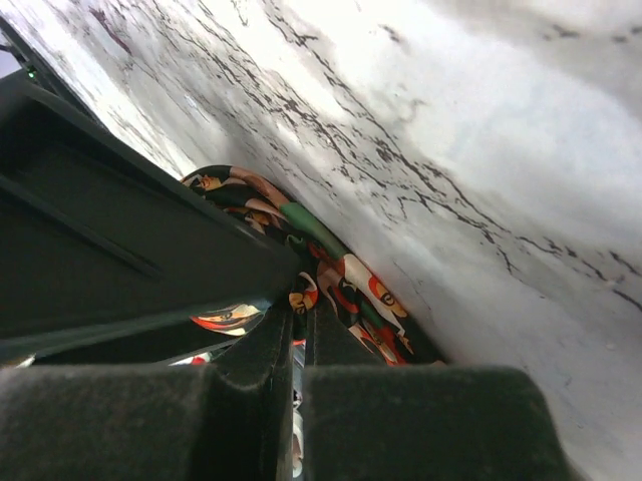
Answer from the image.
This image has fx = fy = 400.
Give me the range from the camera to the spot at (260, 118).
A. 2.0 in
B. 4.1 in
B.
Give me the range from the camera to the spot at (194, 332).
A. 6.2 in
B. 2.9 in
C. 0.6 in
D. 1.3 in
A.
Give me the range from the camera to the spot at (110, 75).
A. 39.4 in
B. 8.3 in
C. 18.1 in
D. 85.7 in
B.
Give me the range from the camera to the spot at (248, 59).
A. 3.5 in
B. 6.4 in
A.
Give me the range from the camera to the spot at (211, 222).
A. 4.2 in
B. 25.0 in
C. 7.6 in
D. 13.8 in
A.
